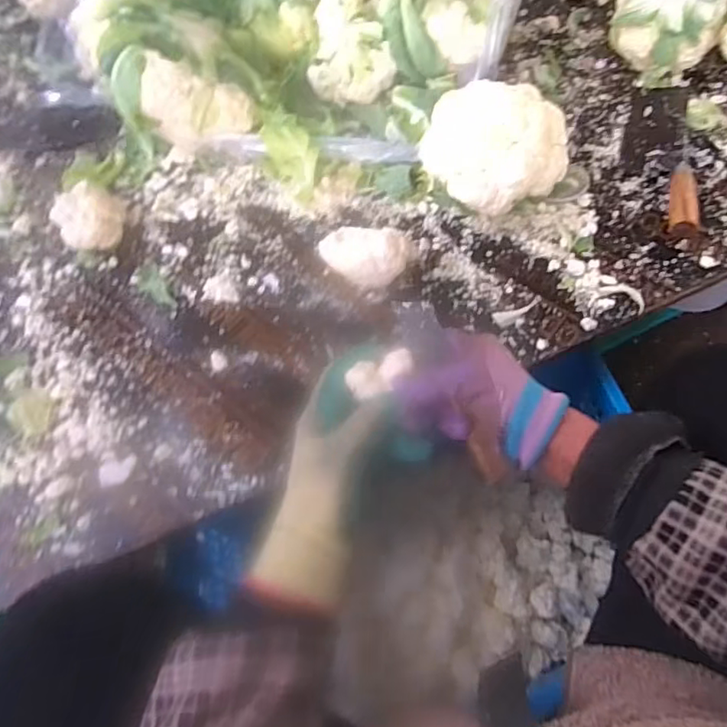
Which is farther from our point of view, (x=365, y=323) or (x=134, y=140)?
(x=134, y=140)

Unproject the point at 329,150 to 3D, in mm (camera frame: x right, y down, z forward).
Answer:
(-37, -267, 718)

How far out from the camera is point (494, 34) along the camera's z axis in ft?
2.24

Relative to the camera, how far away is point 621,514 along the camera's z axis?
1.302 ft

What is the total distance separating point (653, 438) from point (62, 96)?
36.02 inches

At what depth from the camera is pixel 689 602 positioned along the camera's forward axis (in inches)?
14.78

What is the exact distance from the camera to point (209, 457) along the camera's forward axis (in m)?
0.61

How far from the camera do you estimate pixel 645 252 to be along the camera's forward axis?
639 mm

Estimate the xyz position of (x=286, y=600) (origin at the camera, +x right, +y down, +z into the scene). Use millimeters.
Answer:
(-47, 157, 422)

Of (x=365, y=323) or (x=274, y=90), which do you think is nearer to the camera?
(x=365, y=323)

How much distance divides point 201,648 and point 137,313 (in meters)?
0.42

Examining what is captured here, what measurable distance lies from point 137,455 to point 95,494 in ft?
0.16

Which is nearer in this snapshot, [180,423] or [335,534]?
[335,534]

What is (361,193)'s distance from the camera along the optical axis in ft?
2.44

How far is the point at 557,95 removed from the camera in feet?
2.61

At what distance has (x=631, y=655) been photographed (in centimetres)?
39.5

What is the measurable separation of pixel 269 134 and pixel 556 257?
0.38 metres

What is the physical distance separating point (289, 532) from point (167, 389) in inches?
11.27

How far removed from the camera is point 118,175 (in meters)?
0.82

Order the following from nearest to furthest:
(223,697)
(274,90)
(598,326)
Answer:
(223,697) < (598,326) < (274,90)

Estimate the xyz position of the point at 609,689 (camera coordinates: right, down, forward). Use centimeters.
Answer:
(16.5, 21.3, 38.6)

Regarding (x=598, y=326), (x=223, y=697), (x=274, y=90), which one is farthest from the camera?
(x=274, y=90)

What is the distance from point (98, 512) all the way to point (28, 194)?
47.5cm
